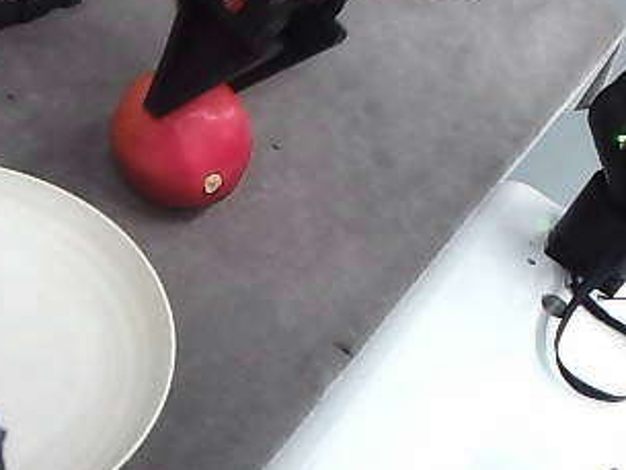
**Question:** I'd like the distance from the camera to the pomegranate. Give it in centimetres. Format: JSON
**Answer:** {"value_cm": 50.8}

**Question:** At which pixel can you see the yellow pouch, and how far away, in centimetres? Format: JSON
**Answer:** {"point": null, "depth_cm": null}

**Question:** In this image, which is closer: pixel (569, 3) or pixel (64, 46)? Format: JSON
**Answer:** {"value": "pixel (64, 46)"}

